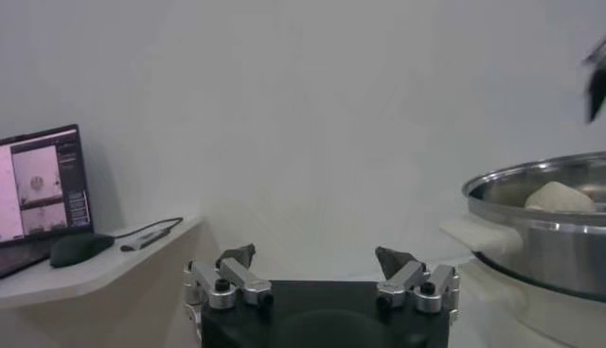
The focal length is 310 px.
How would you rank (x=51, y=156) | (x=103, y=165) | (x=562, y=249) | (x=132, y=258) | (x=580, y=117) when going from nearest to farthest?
(x=562, y=249)
(x=132, y=258)
(x=580, y=117)
(x=51, y=156)
(x=103, y=165)

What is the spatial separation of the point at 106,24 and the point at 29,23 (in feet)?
0.635

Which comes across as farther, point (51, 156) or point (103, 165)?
point (103, 165)

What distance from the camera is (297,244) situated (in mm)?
731

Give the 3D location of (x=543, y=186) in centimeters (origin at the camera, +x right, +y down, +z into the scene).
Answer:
(35.0, 1.7, 45.2)

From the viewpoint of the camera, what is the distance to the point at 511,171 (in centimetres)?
46.7

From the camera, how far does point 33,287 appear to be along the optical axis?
42.1 cm

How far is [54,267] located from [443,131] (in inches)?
30.02

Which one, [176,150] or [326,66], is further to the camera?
[176,150]

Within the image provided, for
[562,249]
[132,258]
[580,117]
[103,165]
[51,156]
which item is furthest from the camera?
[103,165]

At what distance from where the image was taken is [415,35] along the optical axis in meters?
0.656

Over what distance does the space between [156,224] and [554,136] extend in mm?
862

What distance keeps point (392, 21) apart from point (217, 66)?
0.395 metres

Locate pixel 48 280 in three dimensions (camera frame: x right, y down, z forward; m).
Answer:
(-0.367, 0.151, 0.442)

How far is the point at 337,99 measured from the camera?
68.4 cm

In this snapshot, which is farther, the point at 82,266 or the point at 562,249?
the point at 82,266

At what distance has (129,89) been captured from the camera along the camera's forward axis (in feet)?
2.389

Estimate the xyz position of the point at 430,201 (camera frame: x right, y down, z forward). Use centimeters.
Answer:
(27.9, 5.9, 69.0)

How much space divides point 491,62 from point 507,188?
32.9cm

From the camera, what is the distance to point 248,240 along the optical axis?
74.1cm

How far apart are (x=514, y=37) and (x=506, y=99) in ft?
0.417

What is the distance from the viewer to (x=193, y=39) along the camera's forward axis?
70.2 centimetres

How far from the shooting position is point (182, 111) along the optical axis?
2.363ft
